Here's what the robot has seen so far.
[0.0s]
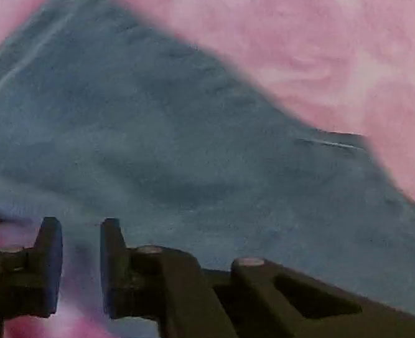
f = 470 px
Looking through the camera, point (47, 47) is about 0.24 meters away.
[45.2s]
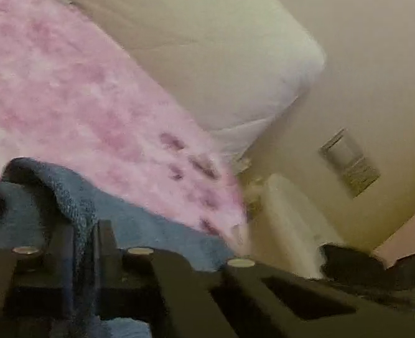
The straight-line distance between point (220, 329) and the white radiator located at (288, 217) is 0.76 meters.
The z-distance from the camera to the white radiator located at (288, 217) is 0.83 meters.
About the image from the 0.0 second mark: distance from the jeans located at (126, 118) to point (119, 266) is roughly 0.15 meters
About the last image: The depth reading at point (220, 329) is 0.08 meters.
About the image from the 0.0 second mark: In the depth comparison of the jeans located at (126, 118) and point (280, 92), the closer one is the jeans located at (126, 118).
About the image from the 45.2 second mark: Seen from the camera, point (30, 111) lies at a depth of 0.36 meters.
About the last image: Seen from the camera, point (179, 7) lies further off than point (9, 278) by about 0.64 meters.
